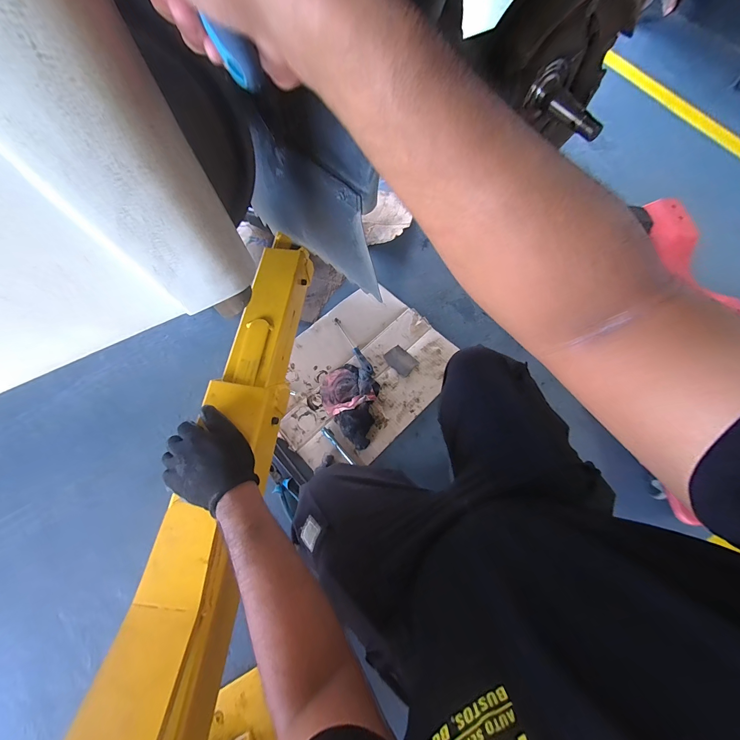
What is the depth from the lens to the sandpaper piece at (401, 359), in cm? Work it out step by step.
Edge pixels: (389, 350), (412, 371)
Real span across the view ~ 9.8 cm
Span in pixels = sqrt((412 - 389)**2 + (371 - 350)**2) = 31 px
Focal length ~ 310 px
Depth = focal length * real span / span in pixels = 310 * 9.8 / 31 = 98.0 cm
